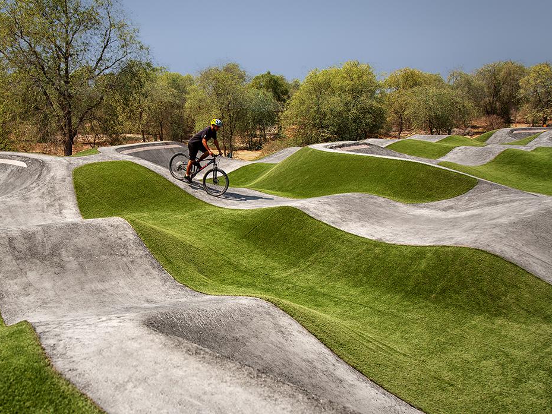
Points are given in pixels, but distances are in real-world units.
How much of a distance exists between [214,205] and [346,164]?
39.9 ft

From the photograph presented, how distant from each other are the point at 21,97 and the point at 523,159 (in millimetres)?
43248

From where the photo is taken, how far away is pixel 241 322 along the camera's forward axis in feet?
24.1

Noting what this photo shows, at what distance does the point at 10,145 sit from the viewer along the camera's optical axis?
37.9 m

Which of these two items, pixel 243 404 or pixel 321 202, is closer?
pixel 243 404

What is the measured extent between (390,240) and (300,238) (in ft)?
10.6

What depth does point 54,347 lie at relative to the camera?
5.28 meters

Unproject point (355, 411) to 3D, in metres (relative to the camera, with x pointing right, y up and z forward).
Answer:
(1.18, -3.04, 5.57)

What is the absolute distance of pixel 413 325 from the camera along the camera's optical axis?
9608mm

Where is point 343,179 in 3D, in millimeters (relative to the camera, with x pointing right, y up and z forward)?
(4535, 1872, 25124)

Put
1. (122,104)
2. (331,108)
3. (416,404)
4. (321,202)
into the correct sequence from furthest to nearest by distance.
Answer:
1. (331,108)
2. (122,104)
3. (321,202)
4. (416,404)

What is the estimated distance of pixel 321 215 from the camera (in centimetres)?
1538

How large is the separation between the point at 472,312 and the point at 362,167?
16.5 meters

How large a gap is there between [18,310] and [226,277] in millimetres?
5454

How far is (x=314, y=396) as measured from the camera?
548 cm

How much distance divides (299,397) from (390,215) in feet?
44.7

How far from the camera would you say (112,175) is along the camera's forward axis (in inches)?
752

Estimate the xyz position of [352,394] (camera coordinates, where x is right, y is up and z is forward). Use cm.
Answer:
(126, -310, 622)

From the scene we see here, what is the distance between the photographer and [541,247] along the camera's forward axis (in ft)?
40.8

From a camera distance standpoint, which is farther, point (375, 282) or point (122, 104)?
point (122, 104)

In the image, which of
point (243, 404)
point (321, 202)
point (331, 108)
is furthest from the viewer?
point (331, 108)

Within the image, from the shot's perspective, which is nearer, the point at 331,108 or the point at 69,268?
the point at 69,268

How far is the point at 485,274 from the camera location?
424 inches
